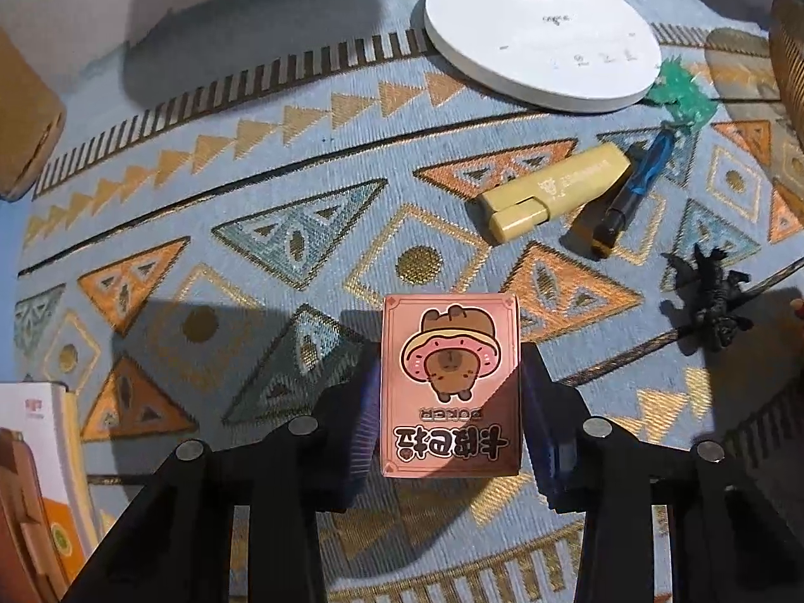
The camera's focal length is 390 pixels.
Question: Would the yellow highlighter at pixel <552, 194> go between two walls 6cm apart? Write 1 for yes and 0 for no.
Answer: 1

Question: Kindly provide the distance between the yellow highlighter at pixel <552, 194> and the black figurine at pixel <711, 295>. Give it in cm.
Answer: 9.0cm.

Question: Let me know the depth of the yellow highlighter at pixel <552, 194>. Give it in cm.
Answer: 16.3cm.

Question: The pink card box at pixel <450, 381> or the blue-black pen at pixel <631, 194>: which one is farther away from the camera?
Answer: The blue-black pen.

